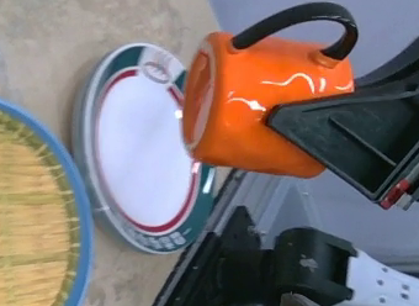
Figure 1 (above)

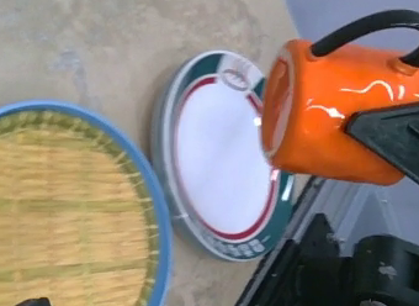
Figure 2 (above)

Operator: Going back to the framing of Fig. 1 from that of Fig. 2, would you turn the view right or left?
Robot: right
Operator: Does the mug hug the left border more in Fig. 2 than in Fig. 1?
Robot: no
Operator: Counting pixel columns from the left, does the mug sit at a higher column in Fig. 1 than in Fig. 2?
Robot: no
